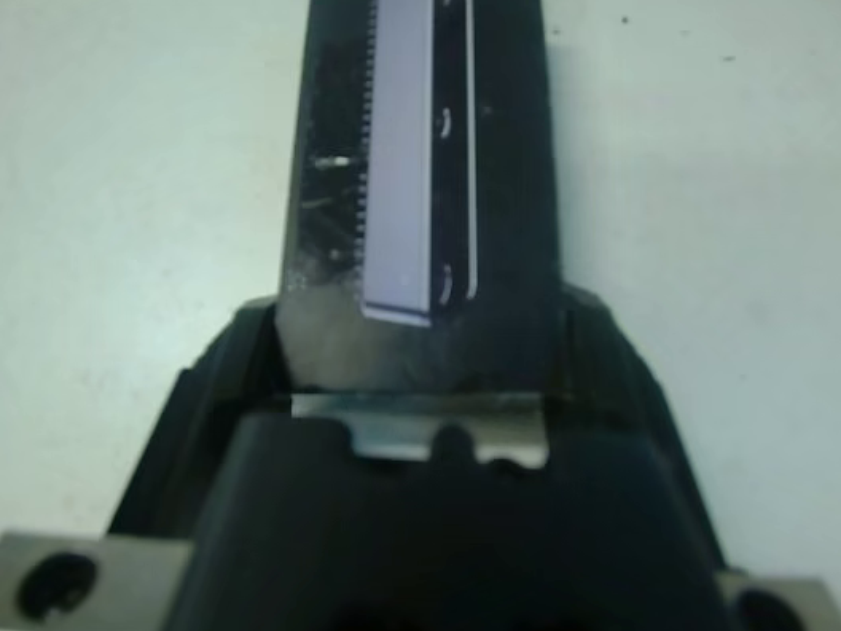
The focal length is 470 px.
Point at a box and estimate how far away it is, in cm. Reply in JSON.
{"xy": [419, 287], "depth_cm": 9.1}
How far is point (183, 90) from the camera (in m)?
0.154
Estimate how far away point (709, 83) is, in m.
0.141
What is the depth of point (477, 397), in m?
0.087
